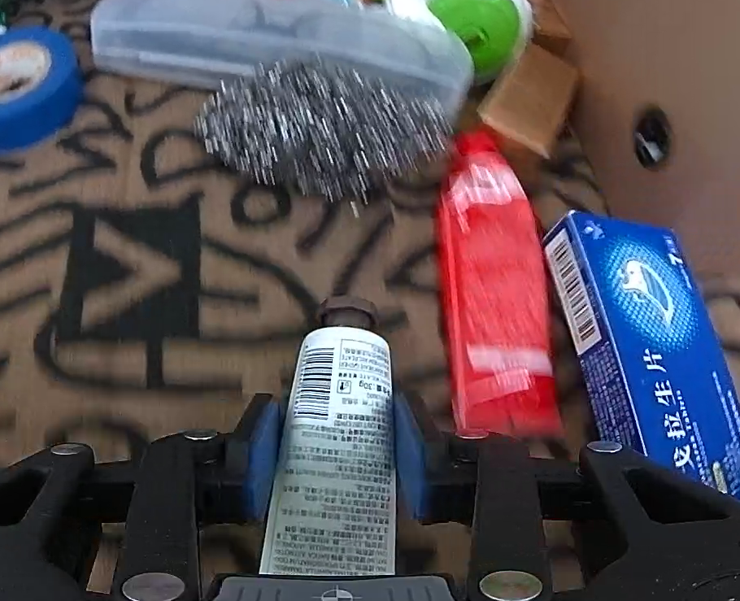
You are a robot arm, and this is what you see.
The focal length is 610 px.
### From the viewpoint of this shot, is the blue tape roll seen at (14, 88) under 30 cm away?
yes

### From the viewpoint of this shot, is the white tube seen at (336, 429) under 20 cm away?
yes

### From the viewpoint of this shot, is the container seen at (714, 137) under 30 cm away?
yes

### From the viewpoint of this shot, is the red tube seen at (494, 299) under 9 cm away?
no

